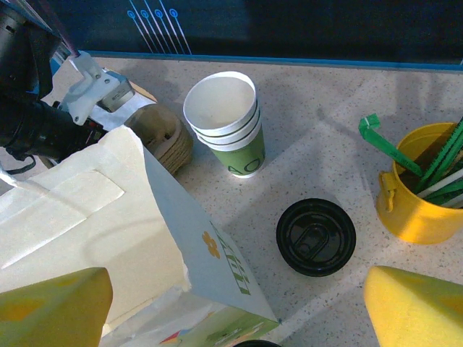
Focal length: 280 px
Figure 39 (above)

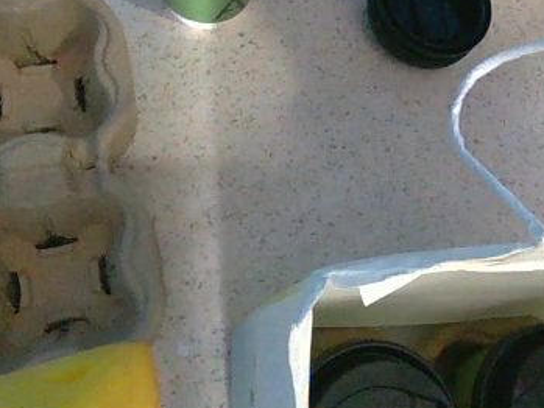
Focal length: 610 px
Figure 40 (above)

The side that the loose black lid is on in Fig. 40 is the right.
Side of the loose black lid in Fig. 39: right.
